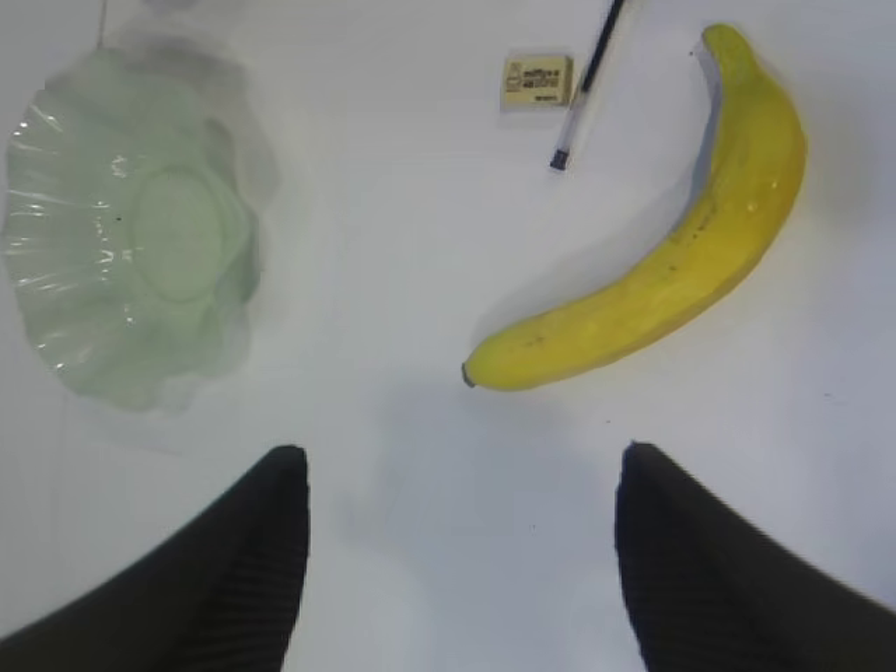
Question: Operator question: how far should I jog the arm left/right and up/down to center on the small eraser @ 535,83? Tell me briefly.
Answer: Adjust 37 millimetres right and 58 millimetres up.

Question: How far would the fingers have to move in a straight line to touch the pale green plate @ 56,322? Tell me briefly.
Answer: Something like 443 millimetres.

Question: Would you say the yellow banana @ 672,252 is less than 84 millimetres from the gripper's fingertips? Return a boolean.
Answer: false

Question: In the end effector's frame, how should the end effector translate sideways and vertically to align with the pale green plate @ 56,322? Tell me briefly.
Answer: Move 271 millimetres left and 101 millimetres down.

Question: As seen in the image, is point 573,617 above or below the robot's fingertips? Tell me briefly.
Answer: In the image, point 573,617 is below the robot's fingertips.

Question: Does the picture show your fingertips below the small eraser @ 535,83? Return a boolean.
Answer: True.

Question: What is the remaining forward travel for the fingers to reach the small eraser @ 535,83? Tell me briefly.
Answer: Still 245 millimetres.

